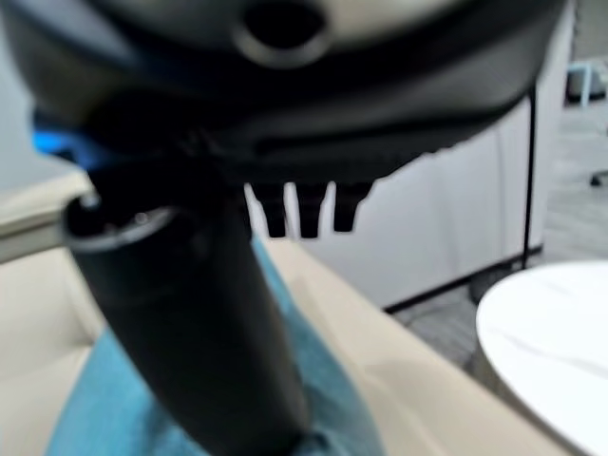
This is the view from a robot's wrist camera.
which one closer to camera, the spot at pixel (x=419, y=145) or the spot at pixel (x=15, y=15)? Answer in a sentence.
The nearer to the camera, of the spot at pixel (x=419, y=145) and the spot at pixel (x=15, y=15), is the spot at pixel (x=15, y=15).
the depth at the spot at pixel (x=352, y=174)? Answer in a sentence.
The estimated depth of the spot at pixel (x=352, y=174) from the camera is 71 mm.
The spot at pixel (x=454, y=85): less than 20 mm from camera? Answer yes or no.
No.
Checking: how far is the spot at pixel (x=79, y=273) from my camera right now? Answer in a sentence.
From the lens, the spot at pixel (x=79, y=273) is about 51 mm away.
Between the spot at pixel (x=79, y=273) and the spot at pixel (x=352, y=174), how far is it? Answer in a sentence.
As the crow flies, the spot at pixel (x=352, y=174) to the spot at pixel (x=79, y=273) is 60 mm.
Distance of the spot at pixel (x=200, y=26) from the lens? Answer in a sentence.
In this image, the depth of the spot at pixel (x=200, y=26) is roughly 41 mm.
